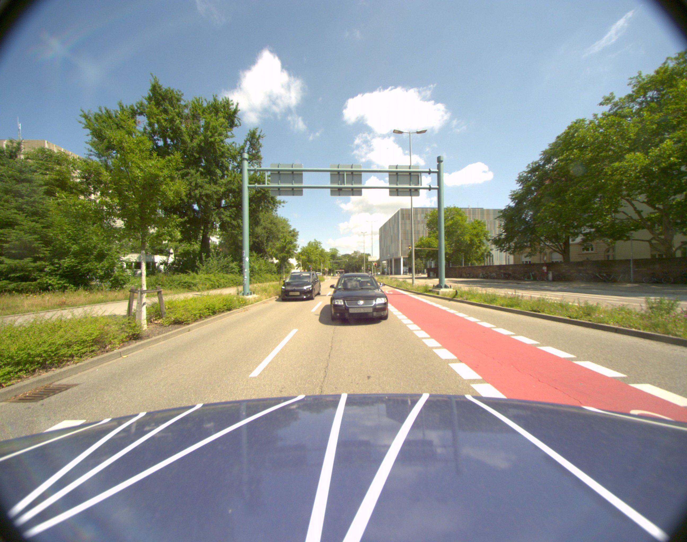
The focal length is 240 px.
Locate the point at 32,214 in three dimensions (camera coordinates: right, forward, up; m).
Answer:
(-15.71, 12.16, 2.98)

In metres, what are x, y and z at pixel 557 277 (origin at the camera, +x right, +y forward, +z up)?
(25.26, 28.68, -0.50)

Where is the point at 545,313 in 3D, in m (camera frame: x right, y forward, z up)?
(6.10, 7.34, -1.22)

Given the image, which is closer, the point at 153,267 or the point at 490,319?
the point at 490,319

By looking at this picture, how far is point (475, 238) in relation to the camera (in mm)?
47689

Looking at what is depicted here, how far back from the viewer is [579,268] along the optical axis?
26374mm

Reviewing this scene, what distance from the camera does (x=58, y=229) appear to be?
46.2 ft

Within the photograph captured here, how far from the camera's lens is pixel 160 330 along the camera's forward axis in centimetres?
650

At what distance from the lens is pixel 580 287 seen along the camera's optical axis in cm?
2102

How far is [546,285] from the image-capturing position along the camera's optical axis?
966 inches

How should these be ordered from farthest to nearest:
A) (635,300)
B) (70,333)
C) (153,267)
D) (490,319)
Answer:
1. (153,267)
2. (635,300)
3. (490,319)
4. (70,333)

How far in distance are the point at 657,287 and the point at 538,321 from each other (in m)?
21.4

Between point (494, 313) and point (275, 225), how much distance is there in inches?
1320

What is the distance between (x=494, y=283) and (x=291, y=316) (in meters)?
30.7

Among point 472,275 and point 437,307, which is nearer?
point 437,307

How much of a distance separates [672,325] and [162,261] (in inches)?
1741

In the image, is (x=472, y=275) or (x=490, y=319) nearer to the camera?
(x=490, y=319)

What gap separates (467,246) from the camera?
195 feet

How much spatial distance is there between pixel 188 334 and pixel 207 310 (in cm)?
167

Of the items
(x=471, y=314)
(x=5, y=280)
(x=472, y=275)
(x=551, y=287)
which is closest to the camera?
(x=471, y=314)

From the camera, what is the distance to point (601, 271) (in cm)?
2453

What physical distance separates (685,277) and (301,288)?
30093 mm

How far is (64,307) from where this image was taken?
9.68 meters
